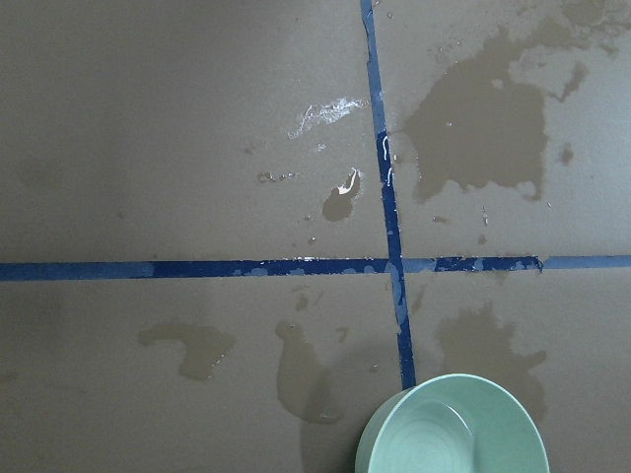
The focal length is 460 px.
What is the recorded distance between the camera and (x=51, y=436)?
23.7cm

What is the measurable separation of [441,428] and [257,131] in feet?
0.75

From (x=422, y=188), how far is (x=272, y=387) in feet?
0.58

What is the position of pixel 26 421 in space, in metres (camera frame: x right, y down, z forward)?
(-0.149, 0.094, 0.235)

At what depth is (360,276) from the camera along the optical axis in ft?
1.01

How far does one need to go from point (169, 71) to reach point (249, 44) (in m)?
0.06

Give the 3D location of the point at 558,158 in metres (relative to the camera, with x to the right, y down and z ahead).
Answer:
(0.204, -0.068, 0.386)

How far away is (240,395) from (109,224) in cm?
12.6

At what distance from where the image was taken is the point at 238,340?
0.905 feet

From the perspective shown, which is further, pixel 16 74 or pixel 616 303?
pixel 616 303

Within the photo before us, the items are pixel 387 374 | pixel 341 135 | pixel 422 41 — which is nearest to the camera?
pixel 387 374

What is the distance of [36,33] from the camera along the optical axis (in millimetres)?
278

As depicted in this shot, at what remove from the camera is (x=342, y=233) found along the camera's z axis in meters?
0.31

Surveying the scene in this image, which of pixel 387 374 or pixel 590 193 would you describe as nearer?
pixel 387 374

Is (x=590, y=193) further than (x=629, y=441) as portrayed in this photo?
Yes

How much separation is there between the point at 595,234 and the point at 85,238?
0.38 m

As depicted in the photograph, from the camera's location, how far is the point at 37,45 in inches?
10.90

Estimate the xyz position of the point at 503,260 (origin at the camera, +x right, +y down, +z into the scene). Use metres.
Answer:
(0.141, 0.016, 0.346)

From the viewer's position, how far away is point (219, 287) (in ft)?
0.92

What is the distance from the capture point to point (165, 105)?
0.29 m

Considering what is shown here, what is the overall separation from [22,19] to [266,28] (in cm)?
15.3

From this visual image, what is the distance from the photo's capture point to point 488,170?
1.183ft

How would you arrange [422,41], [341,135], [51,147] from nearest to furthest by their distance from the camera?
[51,147], [341,135], [422,41]
